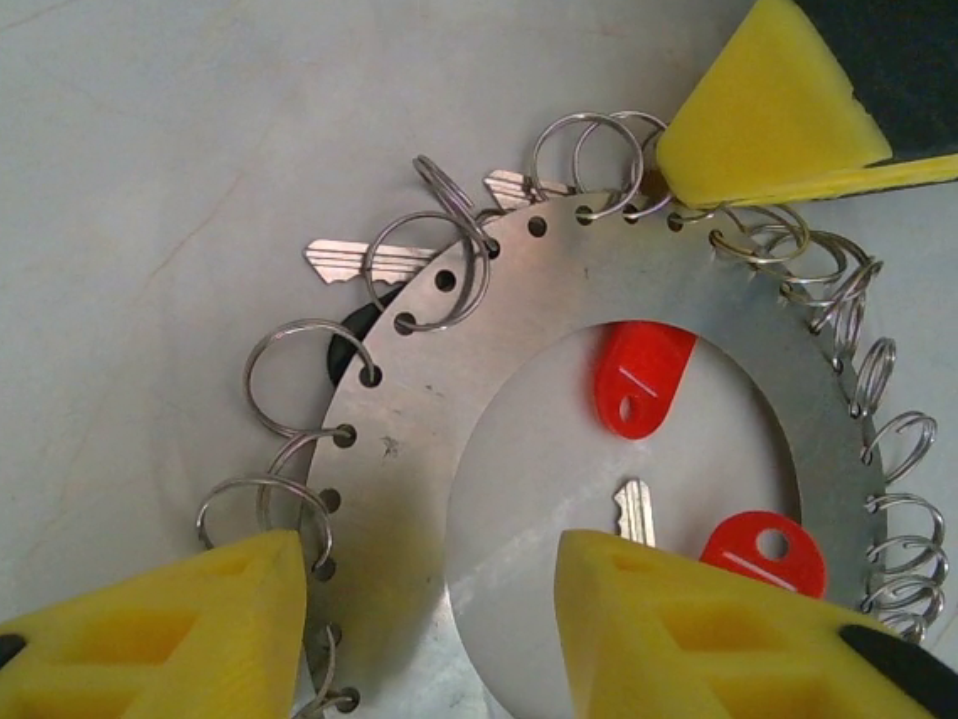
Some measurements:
To reach the bare key blade at (635, 512), the silver key at (357, 260) would have to move horizontally in the image, toward the right.
Toward the bare key blade at (635, 512), the silver key at (357, 260) must move in the image in this vertical direction: down.
